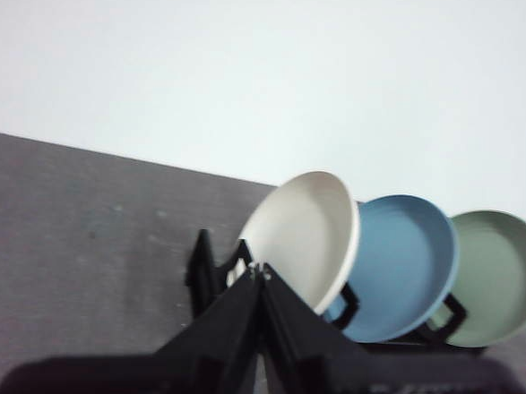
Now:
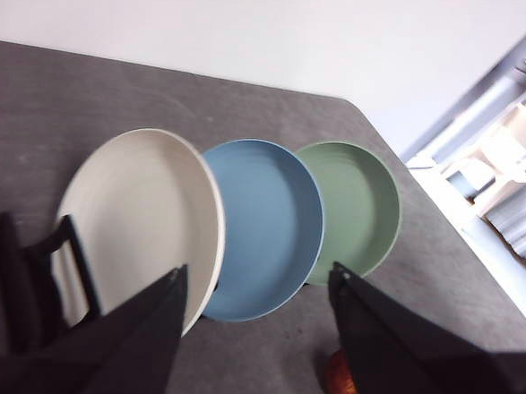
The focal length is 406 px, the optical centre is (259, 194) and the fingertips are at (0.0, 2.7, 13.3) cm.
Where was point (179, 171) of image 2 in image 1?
[326, 202]
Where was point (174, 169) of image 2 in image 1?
[322, 202]
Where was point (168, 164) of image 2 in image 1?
[319, 199]
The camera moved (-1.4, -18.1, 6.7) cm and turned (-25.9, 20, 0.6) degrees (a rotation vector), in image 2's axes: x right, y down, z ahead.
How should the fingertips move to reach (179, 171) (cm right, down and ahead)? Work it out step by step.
In image 1: (326, 202)
Lens distortion: small
Corrected for the turn = (326, 202) rotated by (25.9, -20, -0.6) degrees = (179, 4)
Disparity in y = 4 - 171 = -167 px
Pixels from centre = 4 - 194 = -190 px
Depth = (focal length × move down - pixels from centre × move ahead) / disparity = (406 × (-18.1) - (-190) × 6.7) / (-167) = (-7348.6 - (-1273)) / (-167) = -6075.6 / (-167) = 36.4 cm
Right of the camera = (x - centre x) × depth / focal length = (179 - 259) × 36.4 / 406 = -7.2 cm
Down from the camera = (y - centre y) × depth / focal length = (171 - 194) × 36.4 / 406 = -2.1 cm
From the fingertips = (right, down, depth) - fingertips = (-7.2, -2.1, 36.4) - (0.0, 2.7, 13.3) = (-7.2, -4.8, 23.1) cm
Between the fingers? no
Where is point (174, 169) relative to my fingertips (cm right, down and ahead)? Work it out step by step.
In image 1: (322, 202)
Lens distortion: small
Corrected for the turn = (322, 202) rotated by (25.9, -20, -0.6) degrees = (174, 4)
Disparity in y = 4 - 169 = -165 px
Pixels from centre = 4 - 194 = -190 px
Depth = (focal length × move down - pixels from centre × move ahead) / disparity = (406 × (-18.1) - (-190) × 6.7) / (-165) = (-7348.6 - (-1273)) / (-165) = -6075.6 / (-165) = 36.8 cm
Right of the camera = (x - centre x) × depth / focal length = (174 - 259) × 36.8 / 406 = -7.7 cm
Down from the camera = (y - centre y) × depth / focal length = (169 - 194) × 36.8 / 406 = -2.3 cm
From the fingertips = (right, down, depth) - fingertips = (-7.7, -2.3, 36.8) - (0.0, 2.7, 13.3) = (-7.7, -5.0, 23.5) cm
Between the fingers? no
